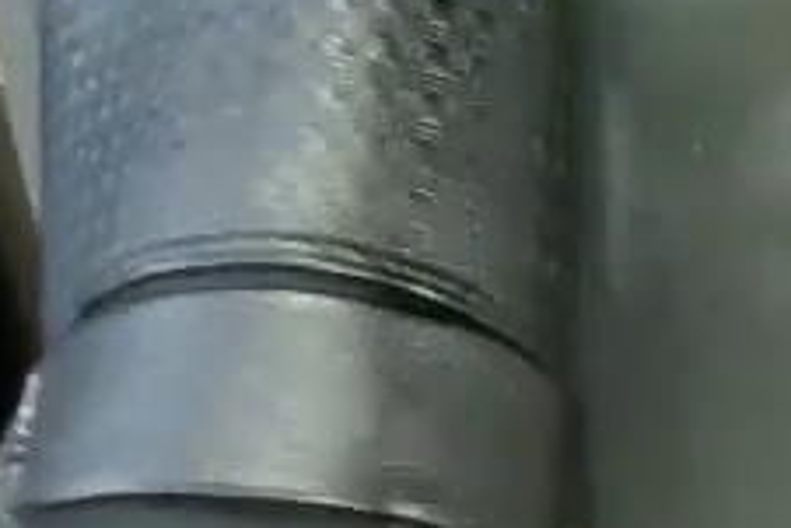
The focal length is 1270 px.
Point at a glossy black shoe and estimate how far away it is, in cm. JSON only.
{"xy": [316, 92], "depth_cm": 12.9}
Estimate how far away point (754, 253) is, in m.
0.21
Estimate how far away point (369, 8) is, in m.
0.13
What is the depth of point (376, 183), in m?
0.13
